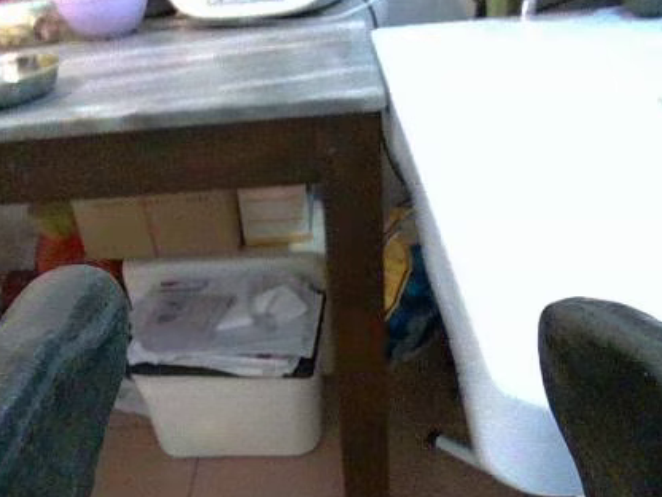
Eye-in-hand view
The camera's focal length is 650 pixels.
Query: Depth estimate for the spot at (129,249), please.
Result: 120.7 cm.
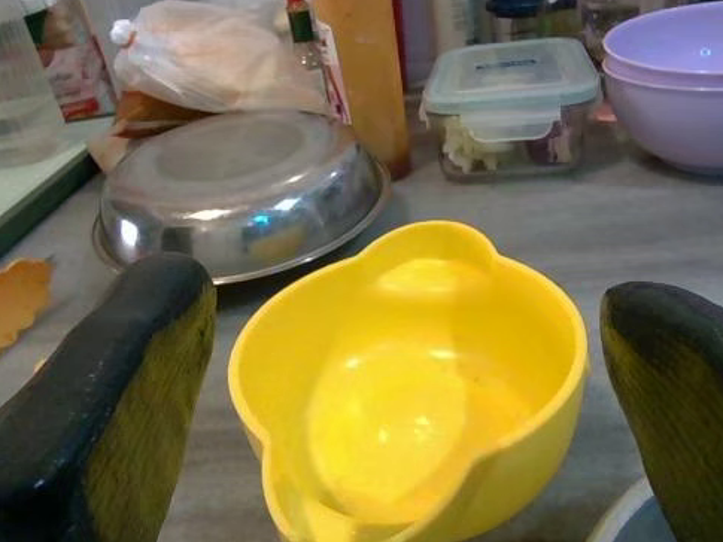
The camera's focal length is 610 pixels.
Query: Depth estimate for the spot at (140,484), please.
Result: 7.2 cm.
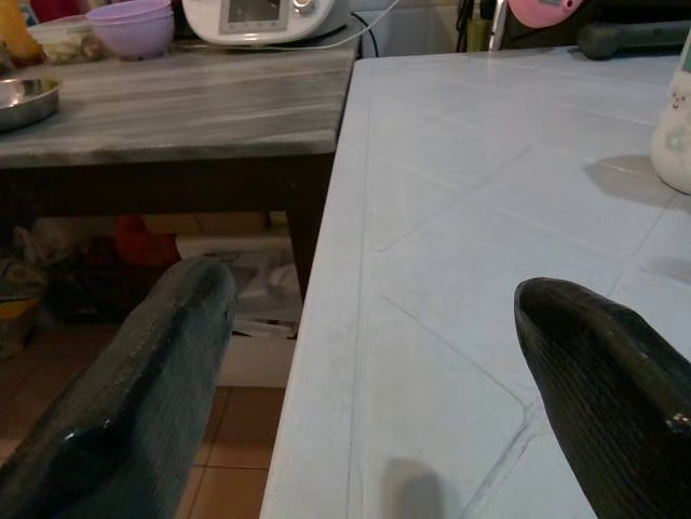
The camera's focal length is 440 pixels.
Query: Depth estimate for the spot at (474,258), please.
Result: 24.2 cm.
